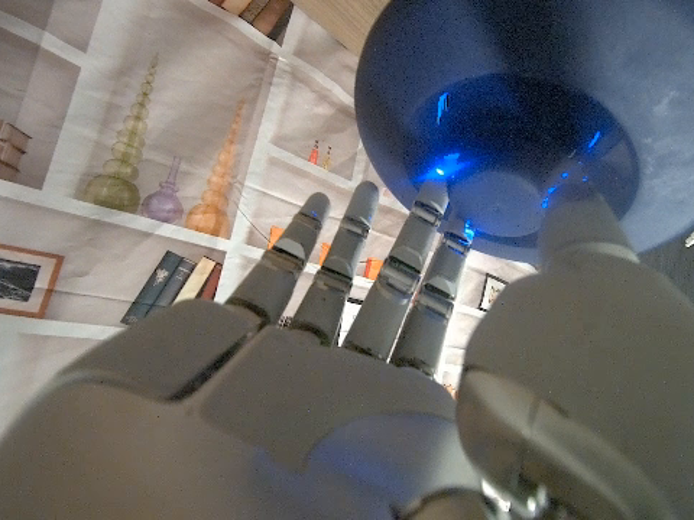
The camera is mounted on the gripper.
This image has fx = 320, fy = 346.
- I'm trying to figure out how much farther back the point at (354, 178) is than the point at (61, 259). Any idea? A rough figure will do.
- 7 inches.
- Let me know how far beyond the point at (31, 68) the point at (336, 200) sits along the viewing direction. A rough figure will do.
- 7 inches.
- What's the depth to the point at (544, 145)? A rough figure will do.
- 4 inches.
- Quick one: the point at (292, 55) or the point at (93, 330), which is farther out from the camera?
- The point at (292, 55).
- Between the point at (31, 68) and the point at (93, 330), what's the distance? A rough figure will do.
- 11 inches.
